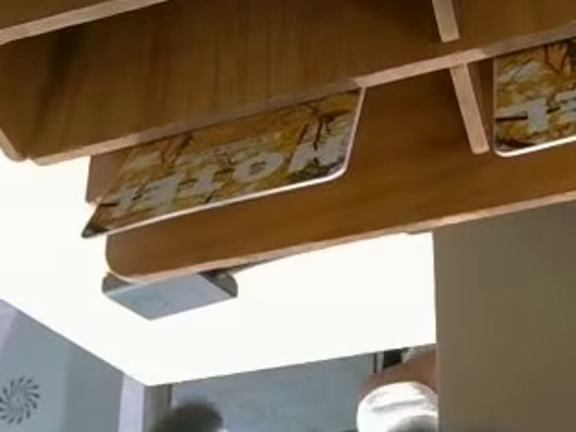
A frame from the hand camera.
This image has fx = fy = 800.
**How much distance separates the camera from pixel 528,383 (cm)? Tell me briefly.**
28.7 cm or so.

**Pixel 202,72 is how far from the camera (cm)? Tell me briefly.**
About 18.3 cm from the camera.

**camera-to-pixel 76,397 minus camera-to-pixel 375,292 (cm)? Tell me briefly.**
About 95.9 cm further away.

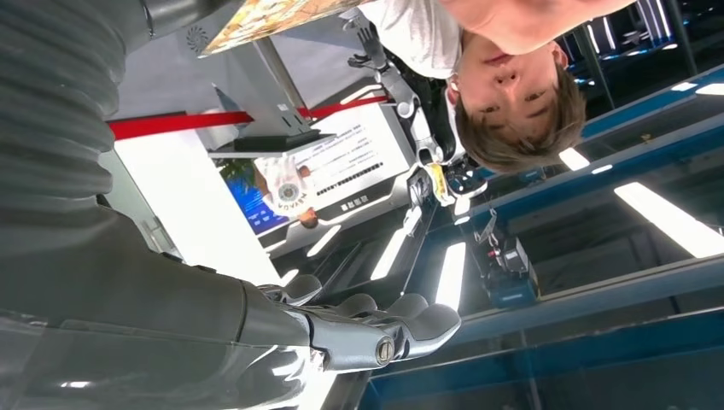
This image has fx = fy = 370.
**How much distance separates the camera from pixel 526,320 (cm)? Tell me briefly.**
235.7 cm or so.

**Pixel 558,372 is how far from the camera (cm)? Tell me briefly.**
About 218.0 cm from the camera.

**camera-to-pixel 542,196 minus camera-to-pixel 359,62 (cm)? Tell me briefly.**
About 196.5 cm further away.

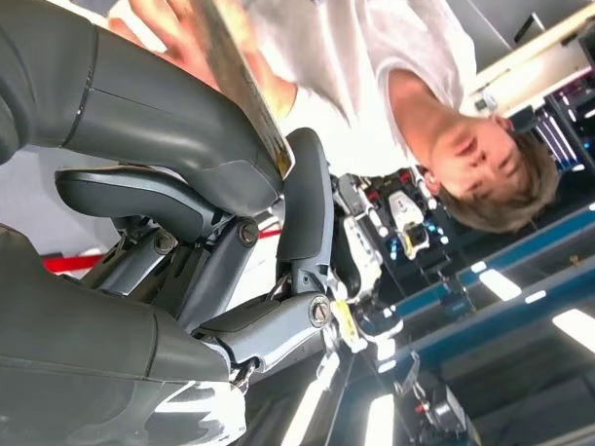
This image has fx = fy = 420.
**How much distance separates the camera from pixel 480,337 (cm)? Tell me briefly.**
388.9 cm or so.

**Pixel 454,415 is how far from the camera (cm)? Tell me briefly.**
About 199.1 cm from the camera.

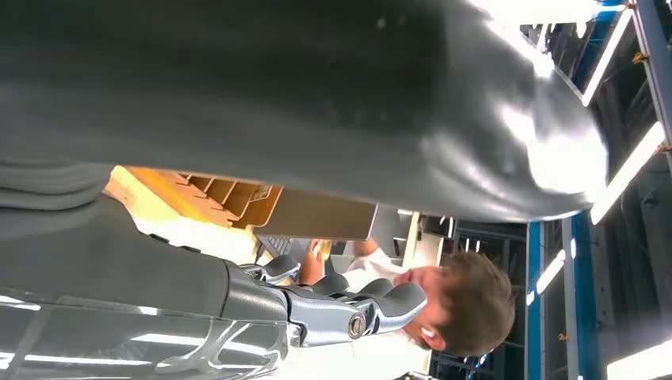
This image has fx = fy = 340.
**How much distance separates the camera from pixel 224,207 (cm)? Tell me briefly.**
43.8 cm or so.

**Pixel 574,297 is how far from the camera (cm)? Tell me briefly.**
About 367.1 cm from the camera.

